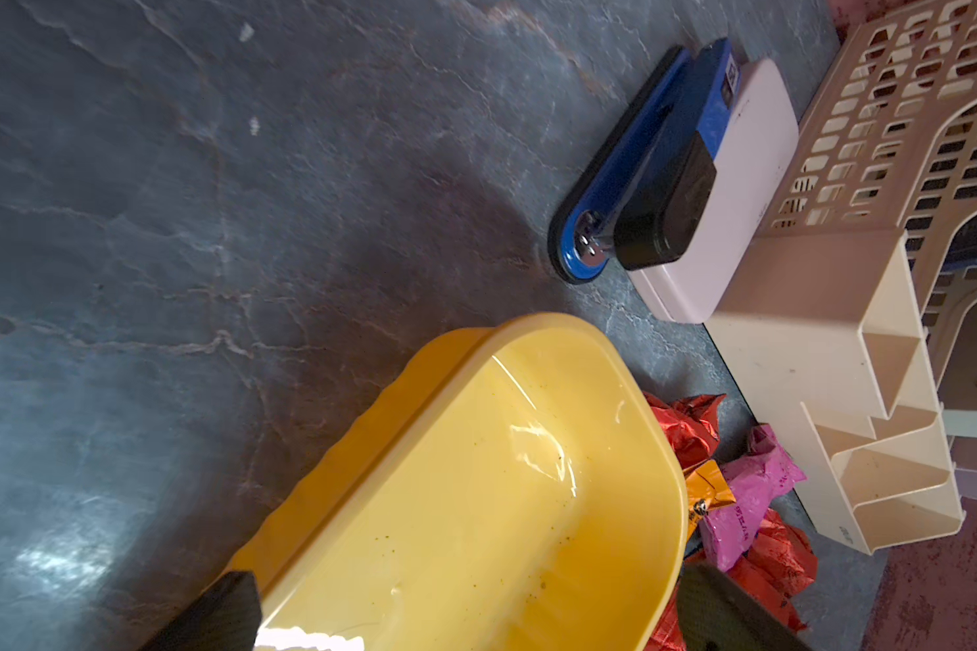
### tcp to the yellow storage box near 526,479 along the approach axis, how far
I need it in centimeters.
11.8

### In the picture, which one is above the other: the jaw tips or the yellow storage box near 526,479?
the yellow storage box near 526,479

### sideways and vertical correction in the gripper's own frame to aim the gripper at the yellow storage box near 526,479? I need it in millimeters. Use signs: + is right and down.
[+31, +83]

